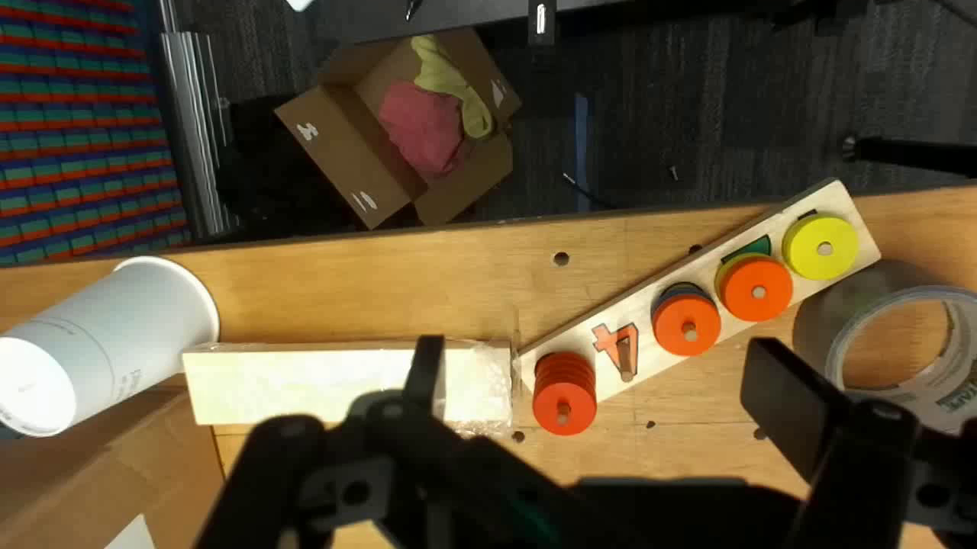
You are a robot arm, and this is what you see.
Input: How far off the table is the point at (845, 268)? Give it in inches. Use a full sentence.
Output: The point at (845, 268) is 1.0 inches above the table.
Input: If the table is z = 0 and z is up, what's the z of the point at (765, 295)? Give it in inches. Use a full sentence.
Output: Relative to the table, the height of the point at (765, 295) is 1.4 inches.
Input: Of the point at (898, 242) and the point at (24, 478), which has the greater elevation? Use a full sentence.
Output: The one that's higher is the point at (24, 478).
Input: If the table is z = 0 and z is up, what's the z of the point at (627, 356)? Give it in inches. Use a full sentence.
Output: Relative to the table, the height of the point at (627, 356) is 0.7 inches.
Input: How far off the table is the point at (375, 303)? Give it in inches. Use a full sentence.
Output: Relative to the table, the height of the point at (375, 303) is 0.0 inches.
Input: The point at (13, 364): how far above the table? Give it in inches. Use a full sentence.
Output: Relative to the table, the height of the point at (13, 364) is 4.3 inches.
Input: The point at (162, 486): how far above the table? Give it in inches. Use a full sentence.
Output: The point at (162, 486) is 2.4 inches above the table.
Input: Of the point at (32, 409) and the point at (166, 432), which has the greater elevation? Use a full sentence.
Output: Of the point at (32, 409) and the point at (166, 432), the point at (32, 409) is higher.
